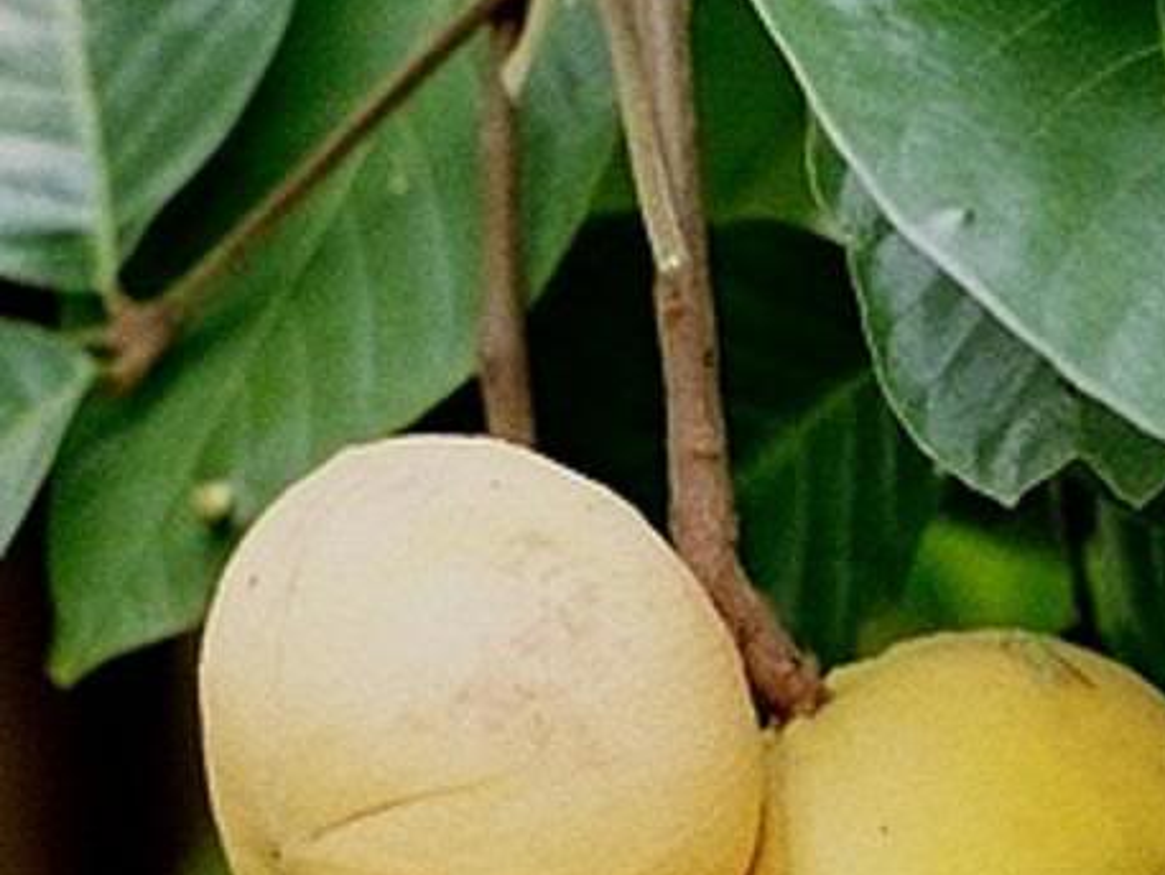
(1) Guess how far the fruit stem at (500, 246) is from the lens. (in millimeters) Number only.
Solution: 814
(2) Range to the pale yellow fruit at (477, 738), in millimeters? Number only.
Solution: 731
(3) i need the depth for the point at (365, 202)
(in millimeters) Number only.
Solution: 902
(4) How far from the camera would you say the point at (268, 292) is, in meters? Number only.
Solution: 0.904
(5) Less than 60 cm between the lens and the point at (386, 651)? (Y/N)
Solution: N
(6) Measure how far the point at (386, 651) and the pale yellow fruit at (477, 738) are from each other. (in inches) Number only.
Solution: 0.6
